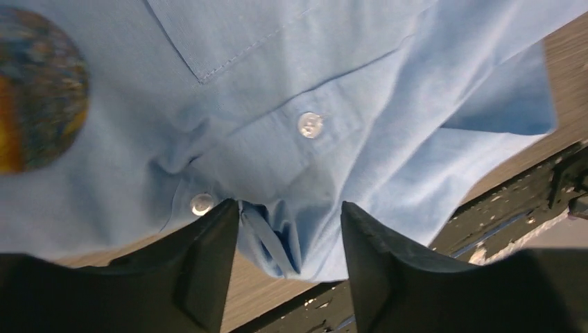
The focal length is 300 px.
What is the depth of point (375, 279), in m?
0.085
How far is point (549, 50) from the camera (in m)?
0.250
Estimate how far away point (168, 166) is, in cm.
12.4
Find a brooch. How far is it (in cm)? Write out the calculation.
Position in the image: (34, 90)
Edges: (44, 17), (44, 166)
Size in pixels = 166 - 17 = 149 px
True size ~ 4.6 cm
Distance from the camera = focal length * true size / size in pixels = 300 * 4.6 / 149 = 9.3 cm
